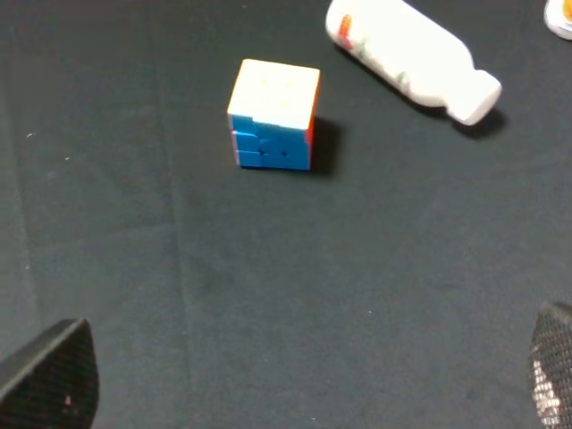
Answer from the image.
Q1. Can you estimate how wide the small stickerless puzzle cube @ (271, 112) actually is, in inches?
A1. 2.4 in.

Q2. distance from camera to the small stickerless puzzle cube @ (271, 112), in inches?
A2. 14.9 in.

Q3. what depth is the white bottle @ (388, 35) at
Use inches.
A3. 17.4 in.

